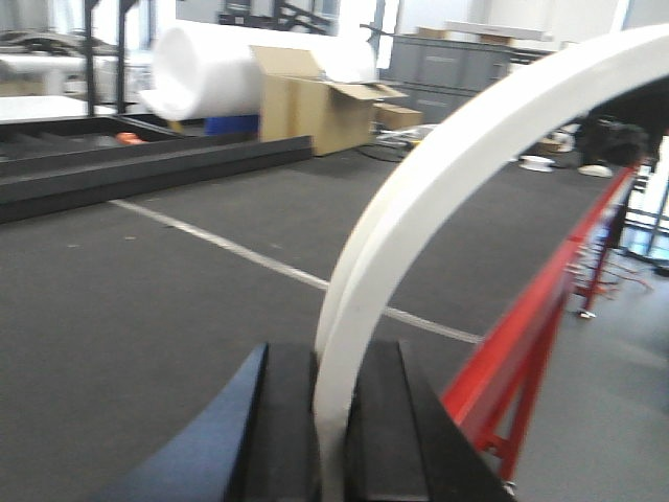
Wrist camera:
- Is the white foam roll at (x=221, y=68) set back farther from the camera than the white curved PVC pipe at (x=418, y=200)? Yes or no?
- yes
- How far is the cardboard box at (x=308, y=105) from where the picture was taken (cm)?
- 171.9 cm
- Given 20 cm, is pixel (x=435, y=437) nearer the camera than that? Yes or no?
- yes
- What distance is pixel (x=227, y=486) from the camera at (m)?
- 0.071 m
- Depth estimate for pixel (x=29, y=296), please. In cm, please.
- 78.3 cm
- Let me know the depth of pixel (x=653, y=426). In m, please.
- 1.759 m
